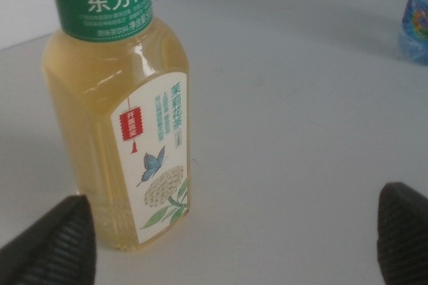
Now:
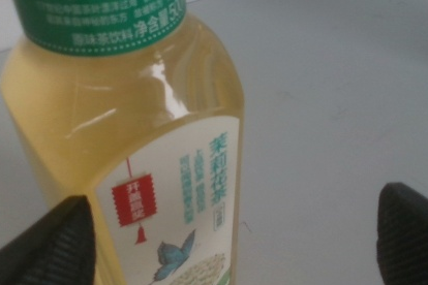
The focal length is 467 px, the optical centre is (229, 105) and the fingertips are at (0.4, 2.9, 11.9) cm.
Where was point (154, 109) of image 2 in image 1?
[138, 70]
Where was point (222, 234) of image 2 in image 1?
[181, 151]
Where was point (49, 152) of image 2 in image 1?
[83, 98]
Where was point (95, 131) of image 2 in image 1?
[110, 83]
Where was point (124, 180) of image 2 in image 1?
[126, 110]
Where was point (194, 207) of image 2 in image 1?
[164, 130]
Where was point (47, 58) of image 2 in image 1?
[78, 44]
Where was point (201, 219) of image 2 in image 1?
[167, 139]
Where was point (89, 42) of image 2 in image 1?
[106, 34]
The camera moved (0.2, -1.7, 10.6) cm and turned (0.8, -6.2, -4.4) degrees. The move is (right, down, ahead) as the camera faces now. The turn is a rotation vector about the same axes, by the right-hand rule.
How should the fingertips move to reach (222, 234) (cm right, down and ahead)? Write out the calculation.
Match in image 1: (181, 151)
Lens distortion: small
With the camera's turn undone = (181, 151) rotated by (-0.8, 6.2, 4.4) degrees = (228, 155)
Disparity in y = 155 - 234 = -79 px
Pixels from centre = 155 - 105 = 50 px
Depth = (focal length · move down - pixels from centre · move ahead) / disparity = (467 · (-1.7) - 50 · 10.6) / (-79) = (-793.9 - 530) / (-79) = -1323.9 / (-79) = 16.8 cm
Right of the camera = (x - centre x) · depth / focal length = (222 - 229) · 16.8 / 467 = -0.3 cm
Down from the camera = (y - centre y) · depth / focal length = (234 - 105) · 16.8 / 467 = 4.6 cm
From the fingertips = (right, down, depth) - fingertips = (-0.3, 4.6, 16.8) - (0.4, 2.9, 11.9) = (-0.7, 1.7, 4.9) cm
Would closing now pinch that exact spot? no
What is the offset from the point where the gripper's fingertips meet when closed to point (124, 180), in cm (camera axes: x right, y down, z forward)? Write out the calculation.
Match in image 1: (126, 110)
Lens distortion: small
With the camera's turn undone = (126, 110) rotated by (-0.8, 6.2, 4.4) degrees = (178, 111)
Disparity in y = 111 - 180 = -69 px
Pixels from centre = 111 - 105 = 6 px
Depth = (focal length · move down - pixels from centre · move ahead) / disparity = (467 · (-1.7) - 6 · 10.6) / (-69) = (-793.9 - 63.6) / (-69) = -857.5 / (-69) = 12.4 cm
Right of the camera = (x - centre x) · depth / focal length = (124 - 229) · 12.4 / 467 = -2.8 cm
Down from the camera = (y - centre y) · depth / focal length = (180 - 105) · 12.4 / 467 = 2.0 cm
From the fingertips = (right, down, depth) - fingertips = (-2.8, 2.0, 12.4) - (0.4, 2.9, 11.9) = (-3.2, -0.9, 0.5) cm
Would closing now pinch that exact spot? maybe
